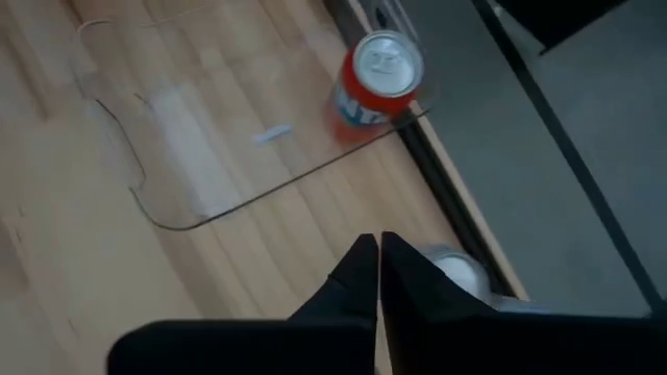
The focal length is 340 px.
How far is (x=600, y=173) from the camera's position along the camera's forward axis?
1443 mm

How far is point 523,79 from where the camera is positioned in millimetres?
1448

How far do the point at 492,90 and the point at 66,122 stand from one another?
1.463 meters

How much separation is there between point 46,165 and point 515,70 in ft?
5.293

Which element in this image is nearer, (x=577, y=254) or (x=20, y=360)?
(x=20, y=360)

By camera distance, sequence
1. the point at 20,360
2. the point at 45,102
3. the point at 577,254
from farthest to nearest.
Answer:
the point at 577,254
the point at 45,102
the point at 20,360

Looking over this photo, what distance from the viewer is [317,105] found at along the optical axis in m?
0.376

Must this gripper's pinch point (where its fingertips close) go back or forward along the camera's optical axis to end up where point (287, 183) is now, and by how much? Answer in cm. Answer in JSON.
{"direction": "forward", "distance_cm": 24.9}

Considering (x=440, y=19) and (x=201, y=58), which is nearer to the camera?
(x=201, y=58)

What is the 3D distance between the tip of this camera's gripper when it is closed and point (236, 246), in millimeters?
260

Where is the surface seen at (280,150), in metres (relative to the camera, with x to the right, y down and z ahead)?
(-0.060, -0.042, 0.362)

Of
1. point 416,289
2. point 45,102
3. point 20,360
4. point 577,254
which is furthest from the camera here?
point 577,254

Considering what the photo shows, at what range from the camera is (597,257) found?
138.2 cm

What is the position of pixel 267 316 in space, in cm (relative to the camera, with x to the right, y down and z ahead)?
(-6.9, 12.6, 33.6)

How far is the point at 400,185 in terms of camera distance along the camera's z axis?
1.247 feet

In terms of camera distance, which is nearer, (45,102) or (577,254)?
(45,102)

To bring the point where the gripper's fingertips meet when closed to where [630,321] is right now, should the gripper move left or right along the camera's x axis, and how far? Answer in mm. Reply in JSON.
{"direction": "right", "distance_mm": 21}

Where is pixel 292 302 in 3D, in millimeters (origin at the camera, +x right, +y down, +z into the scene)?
(-45, 114, 342)

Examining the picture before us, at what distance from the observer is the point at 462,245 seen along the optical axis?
1.246ft

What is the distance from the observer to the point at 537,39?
1.444 meters

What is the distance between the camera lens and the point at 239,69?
36.7cm

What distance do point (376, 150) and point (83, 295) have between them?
0.321 m

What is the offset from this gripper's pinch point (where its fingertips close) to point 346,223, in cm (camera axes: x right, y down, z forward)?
(0.0, 1.8, 25.4)

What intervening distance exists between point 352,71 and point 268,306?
23.6cm

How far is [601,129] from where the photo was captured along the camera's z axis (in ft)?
4.856

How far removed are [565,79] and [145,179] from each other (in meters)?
1.734

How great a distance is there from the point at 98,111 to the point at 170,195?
0.362 feet
